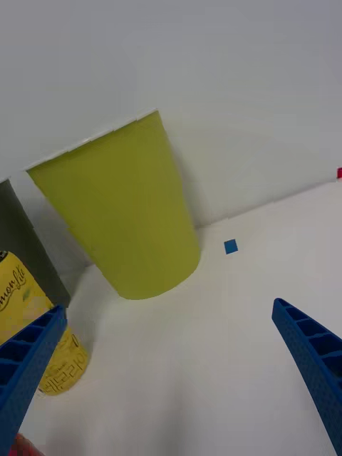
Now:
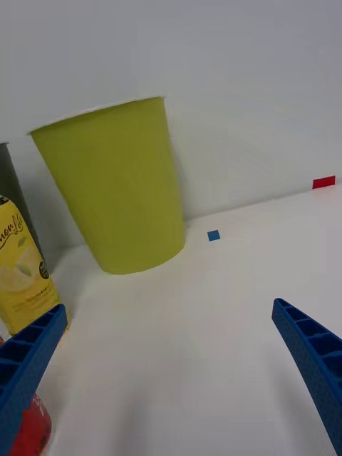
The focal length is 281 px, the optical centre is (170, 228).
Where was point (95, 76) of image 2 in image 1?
[86, 92]
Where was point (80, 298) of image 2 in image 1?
[98, 329]
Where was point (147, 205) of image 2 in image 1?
[154, 229]
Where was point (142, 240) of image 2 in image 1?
[154, 265]
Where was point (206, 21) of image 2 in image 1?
[198, 11]
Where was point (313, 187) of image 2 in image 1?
[338, 176]
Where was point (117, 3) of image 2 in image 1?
[98, 10]
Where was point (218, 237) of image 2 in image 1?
[235, 248]
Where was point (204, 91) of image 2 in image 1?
[204, 90]
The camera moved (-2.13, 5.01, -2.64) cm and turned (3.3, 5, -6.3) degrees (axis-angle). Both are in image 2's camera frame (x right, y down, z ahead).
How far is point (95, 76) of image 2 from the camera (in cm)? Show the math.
Match in image 1: (86, 92)
Lens distortion: small
Without the rotation = (86, 92) rotated by (-3.3, -5, 6.3) degrees = (76, 98)
Disparity in y = 98 − 76 = 22 px
Pixels from centre = 98 − 228 = -130 px
Depth = (focal length × move down − pixels from centre × move ahead) / disparity = (281 × 5.01 − (-130) × (-2.64)) / 22 = (1407.81 − 343.2) / 22 = 1064.61 / 22 = 48.4 cm
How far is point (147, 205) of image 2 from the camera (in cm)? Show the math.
Match in image 1: (154, 229)
Lens distortion: small
Without the rotation = (154, 229) rotated by (-3.3, -5, 6.3) degrees = (128, 242)
Disparity in y = 242 − 205 = 37 px
Pixels from centre = 242 − 228 = 14 px
Depth = (focal length × move down − pixels from centre × move ahead) / disparity = (281 × 5.01 − 14 × (-2.64)) / 37 = (1407.81 − (-36.96)) / 37 = 1444.77 / 37 = 39.0 cm
